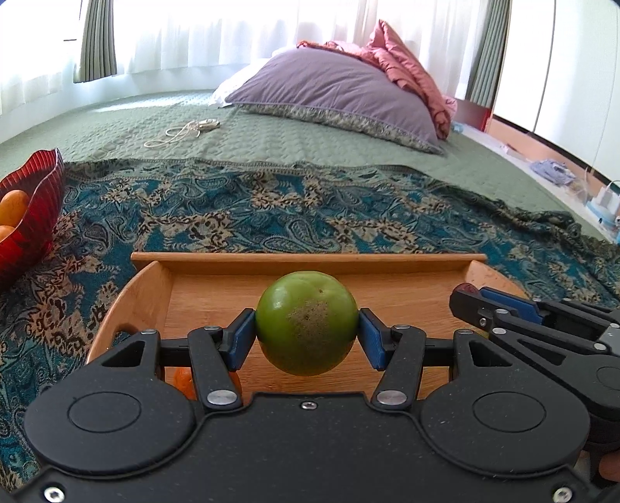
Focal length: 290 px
Of pixel (205, 27) and pixel (286, 337), the one in front from the camera's view is pixel (286, 337).
The vector from pixel (510, 305) to pixel (263, 37) has a length of 1548 millimeters.
Between pixel (510, 305) and pixel (507, 79), the one more in the foreground is pixel (510, 305).
The depth at pixel (358, 189) is 450 millimeters.
Of the pair pixel (405, 359) and pixel (263, 37), the one farther out is pixel (263, 37).
